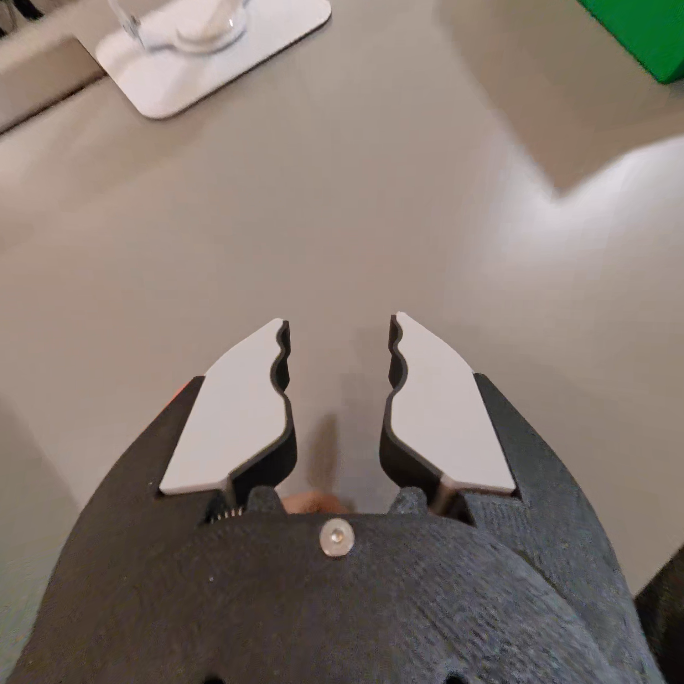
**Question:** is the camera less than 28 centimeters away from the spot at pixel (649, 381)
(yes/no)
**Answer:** yes

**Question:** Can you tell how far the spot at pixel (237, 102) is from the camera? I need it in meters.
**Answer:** The camera is 0.272 meters from the spot at pixel (237, 102).

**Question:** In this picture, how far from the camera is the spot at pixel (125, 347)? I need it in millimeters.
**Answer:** 201 millimeters from the camera.

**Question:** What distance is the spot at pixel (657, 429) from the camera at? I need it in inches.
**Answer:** I'd estimate 6.1 inches.

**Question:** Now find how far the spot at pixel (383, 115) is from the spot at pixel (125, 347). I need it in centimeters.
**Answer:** 27.7 centimeters or so.

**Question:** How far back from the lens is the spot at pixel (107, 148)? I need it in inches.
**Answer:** It's 10.6 inches away.

